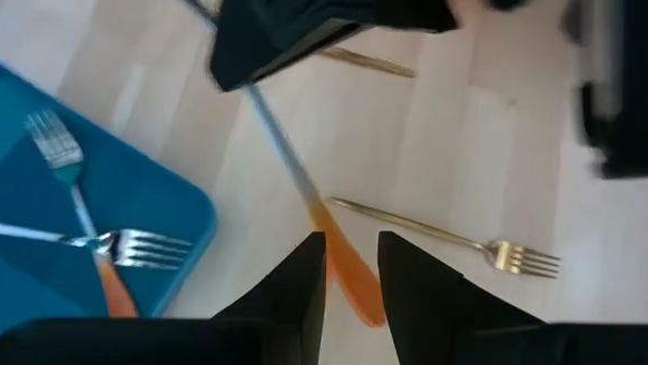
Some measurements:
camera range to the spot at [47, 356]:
3.5 cm.
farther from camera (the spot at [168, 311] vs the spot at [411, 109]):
The spot at [411, 109].
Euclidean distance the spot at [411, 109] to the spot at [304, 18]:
23.3 cm.
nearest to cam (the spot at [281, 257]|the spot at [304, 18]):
The spot at [304, 18].
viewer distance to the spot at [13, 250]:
25.2 cm.
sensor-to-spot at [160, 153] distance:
28.0 cm.
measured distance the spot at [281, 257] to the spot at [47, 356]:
24.3 cm.
